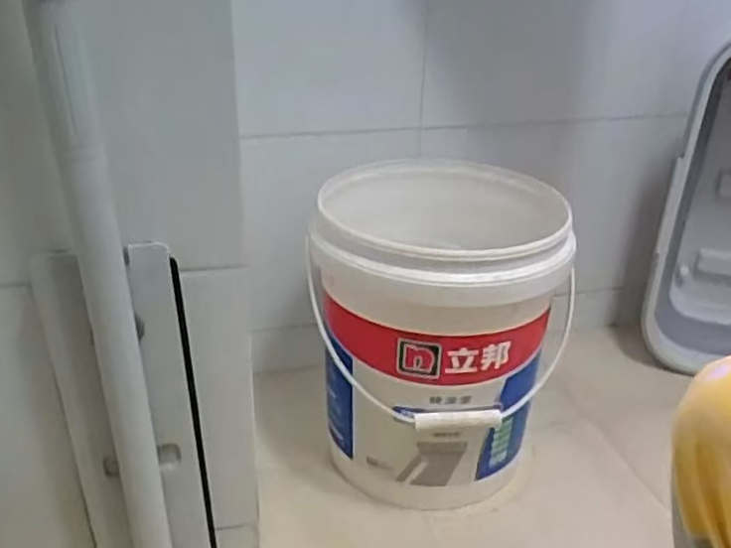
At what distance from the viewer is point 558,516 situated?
0.898 m

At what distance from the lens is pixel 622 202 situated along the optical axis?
4.049 ft

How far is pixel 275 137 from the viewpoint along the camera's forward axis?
3.228ft

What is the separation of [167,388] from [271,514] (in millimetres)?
319

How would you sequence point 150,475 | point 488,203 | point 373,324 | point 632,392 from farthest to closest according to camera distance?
point 632,392 > point 488,203 > point 373,324 > point 150,475

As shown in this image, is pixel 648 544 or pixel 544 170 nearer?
pixel 648 544

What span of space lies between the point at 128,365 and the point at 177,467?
125 millimetres

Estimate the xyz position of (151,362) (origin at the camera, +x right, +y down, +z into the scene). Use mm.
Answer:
(-179, 74, 608)

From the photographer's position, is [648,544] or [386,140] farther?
[386,140]

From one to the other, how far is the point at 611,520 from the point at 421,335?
358 millimetres

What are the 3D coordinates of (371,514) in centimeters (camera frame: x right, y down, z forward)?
(0.8, 29.6, 89.6)

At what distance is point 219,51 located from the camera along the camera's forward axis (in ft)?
2.645

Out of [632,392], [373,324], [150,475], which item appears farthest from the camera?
[632,392]

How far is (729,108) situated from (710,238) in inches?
9.23

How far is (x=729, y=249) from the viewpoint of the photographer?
1.256 metres

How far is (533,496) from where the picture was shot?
92.5cm

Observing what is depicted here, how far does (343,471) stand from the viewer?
927mm

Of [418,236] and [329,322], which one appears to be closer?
[329,322]

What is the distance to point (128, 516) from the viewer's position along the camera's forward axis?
0.676 m

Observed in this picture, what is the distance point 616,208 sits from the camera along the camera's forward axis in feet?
4.068

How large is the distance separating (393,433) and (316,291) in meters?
0.187

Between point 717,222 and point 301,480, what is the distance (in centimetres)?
82.7

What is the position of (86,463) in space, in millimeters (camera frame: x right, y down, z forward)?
(-245, 166, 641)
